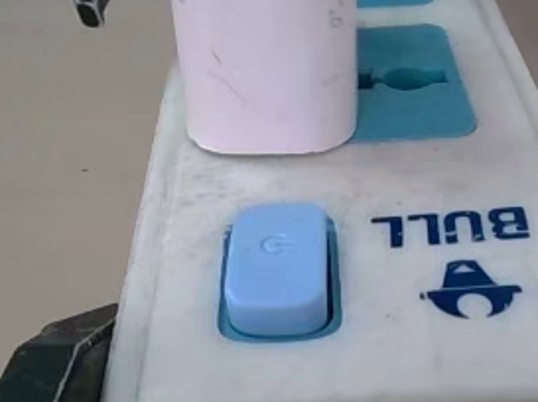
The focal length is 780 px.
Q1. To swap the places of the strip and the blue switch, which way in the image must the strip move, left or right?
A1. left

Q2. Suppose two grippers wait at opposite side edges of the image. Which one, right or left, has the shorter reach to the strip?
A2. right

